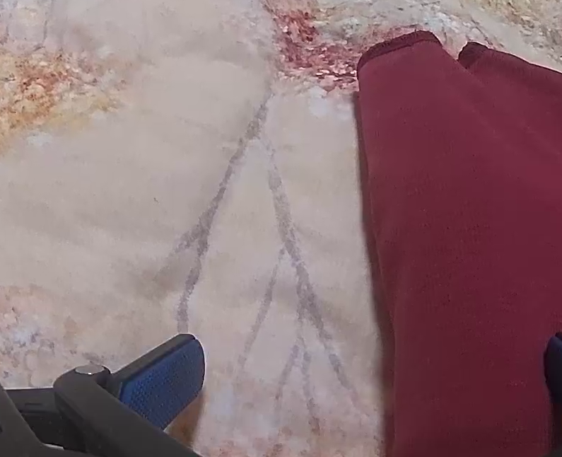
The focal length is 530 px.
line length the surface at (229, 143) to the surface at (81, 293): 104 millimeters
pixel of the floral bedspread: (85, 78)
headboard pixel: headboard not found
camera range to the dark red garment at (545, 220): 162 millimeters
